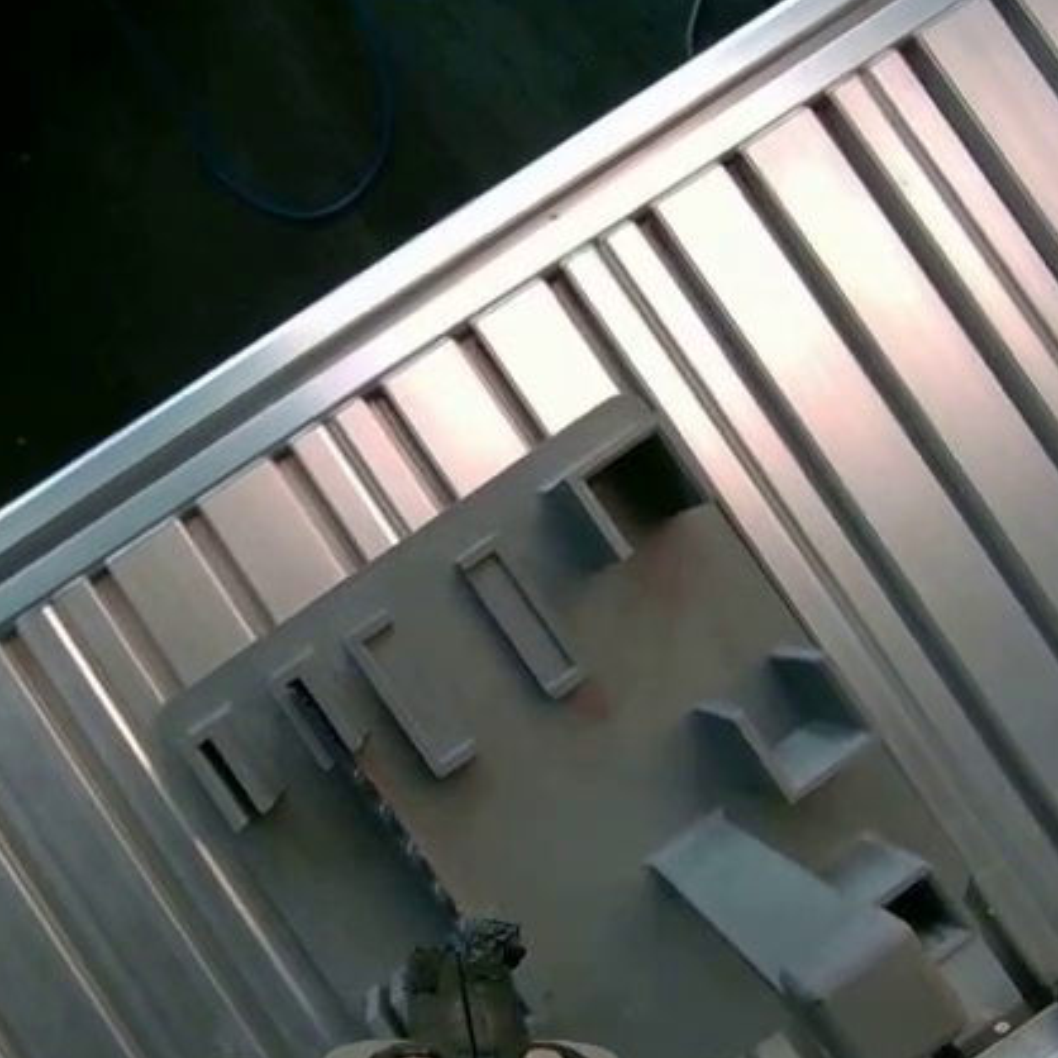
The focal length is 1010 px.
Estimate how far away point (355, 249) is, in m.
1.190
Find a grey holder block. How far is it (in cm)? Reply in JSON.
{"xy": [841, 960], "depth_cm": 21.7}
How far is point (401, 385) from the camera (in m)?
0.366
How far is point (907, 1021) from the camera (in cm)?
21.4
